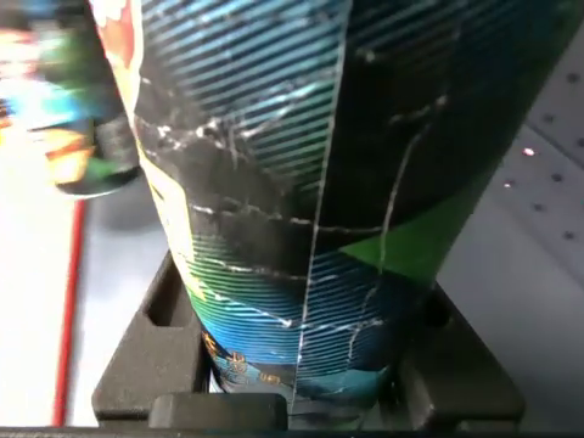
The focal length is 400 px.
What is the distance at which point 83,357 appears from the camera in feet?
0.72

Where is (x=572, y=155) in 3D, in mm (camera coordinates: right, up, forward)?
(160, 37, 242)

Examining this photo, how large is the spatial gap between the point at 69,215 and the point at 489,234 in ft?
1.02

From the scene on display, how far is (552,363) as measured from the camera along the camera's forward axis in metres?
0.22

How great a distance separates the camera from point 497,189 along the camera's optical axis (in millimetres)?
302

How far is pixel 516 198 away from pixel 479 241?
0.136 ft

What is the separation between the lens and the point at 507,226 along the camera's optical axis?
0.937ft

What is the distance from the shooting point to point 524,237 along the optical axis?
278mm

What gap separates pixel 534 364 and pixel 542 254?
0.08 m

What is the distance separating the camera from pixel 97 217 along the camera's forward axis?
0.29m

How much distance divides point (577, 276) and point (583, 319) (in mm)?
27

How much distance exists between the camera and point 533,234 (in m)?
0.28

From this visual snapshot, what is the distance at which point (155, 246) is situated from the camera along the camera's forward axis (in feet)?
0.90

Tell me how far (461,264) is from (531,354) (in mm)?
63

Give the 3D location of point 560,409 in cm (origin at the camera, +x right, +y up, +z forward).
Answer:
(13.0, -9.3, 20.4)

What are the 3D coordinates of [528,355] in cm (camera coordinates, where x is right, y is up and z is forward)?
(12.5, -7.3, 22.2)

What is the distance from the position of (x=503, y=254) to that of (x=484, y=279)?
2.5 centimetres

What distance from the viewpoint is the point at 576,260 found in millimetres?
250
